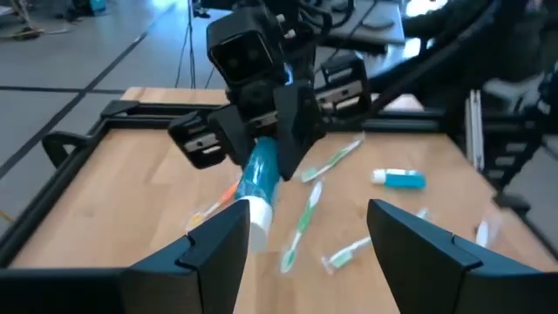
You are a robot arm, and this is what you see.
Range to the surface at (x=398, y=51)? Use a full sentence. The depth at the surface at (x=398, y=51) is 94.4 cm.
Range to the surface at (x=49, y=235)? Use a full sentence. The depth at the surface at (x=49, y=235) is 37.3 cm.
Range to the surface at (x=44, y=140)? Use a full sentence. The depth at the surface at (x=44, y=140) is 48.3 cm.
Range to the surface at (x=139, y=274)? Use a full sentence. The depth at the surface at (x=139, y=274) is 4.0 cm.
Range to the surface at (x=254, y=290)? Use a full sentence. The depth at the surface at (x=254, y=290) is 33.7 cm.
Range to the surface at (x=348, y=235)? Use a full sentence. The depth at the surface at (x=348, y=235) is 40.4 cm.
